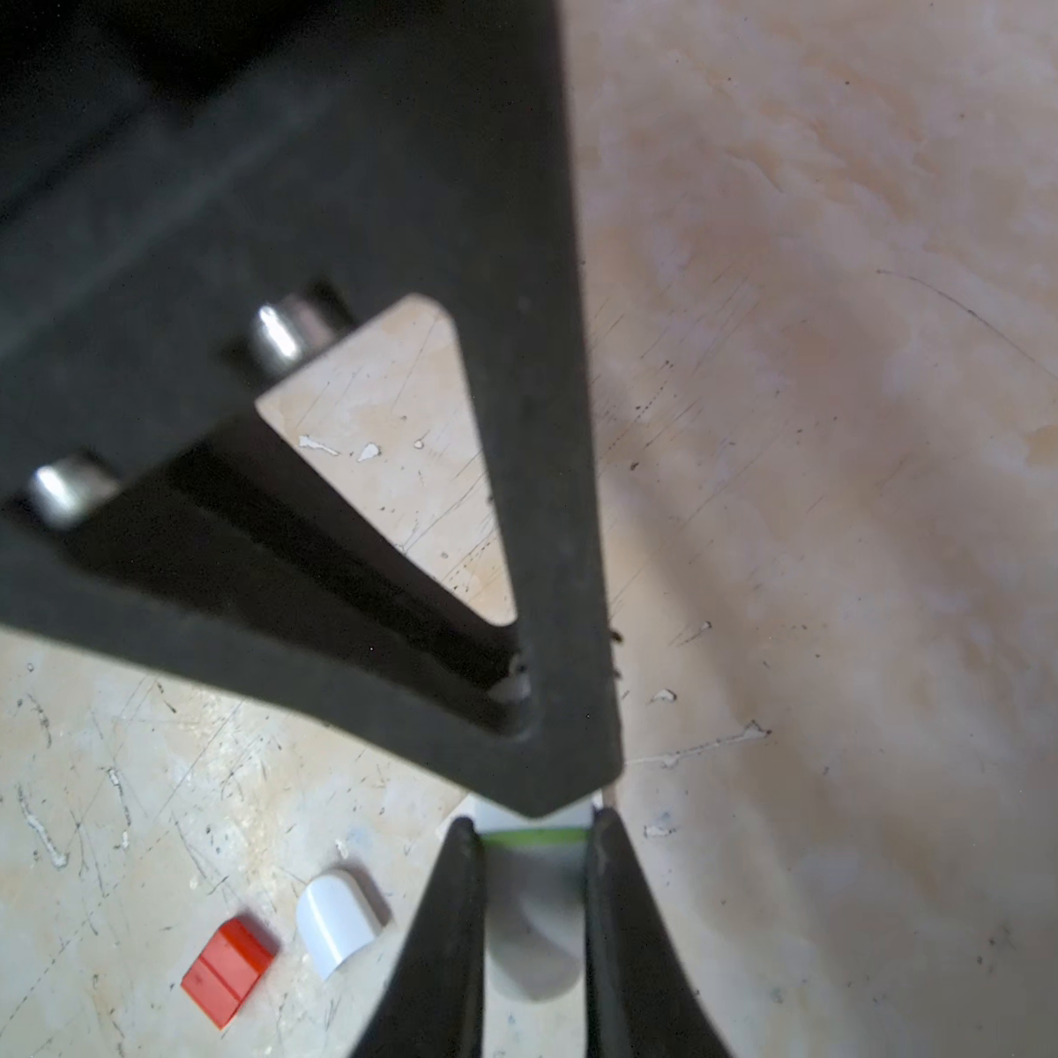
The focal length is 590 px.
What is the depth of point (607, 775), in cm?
7.6
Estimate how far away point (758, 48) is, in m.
0.243
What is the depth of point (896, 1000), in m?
0.155
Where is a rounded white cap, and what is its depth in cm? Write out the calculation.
Position in the image: (338, 920)
Edges: (302, 939), (366, 902)
Size in the image = √((366 - 302)² + (939 - 902)²) = 74 px
Physical size ≈ 1.9 cm
Depth = focal length · physical size / size in the image = 590 · 1.9 / 74 = 15.1 cm
